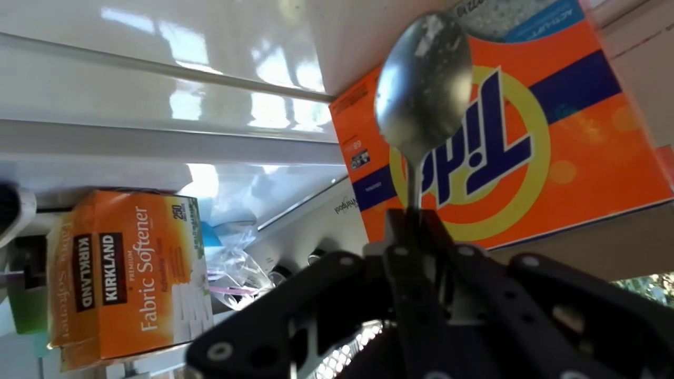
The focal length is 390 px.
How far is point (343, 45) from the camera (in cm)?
31.1
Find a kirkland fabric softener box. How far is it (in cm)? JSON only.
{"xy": [137, 279], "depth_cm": 42.8}
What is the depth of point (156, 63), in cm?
27.7
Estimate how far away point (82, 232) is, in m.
0.422
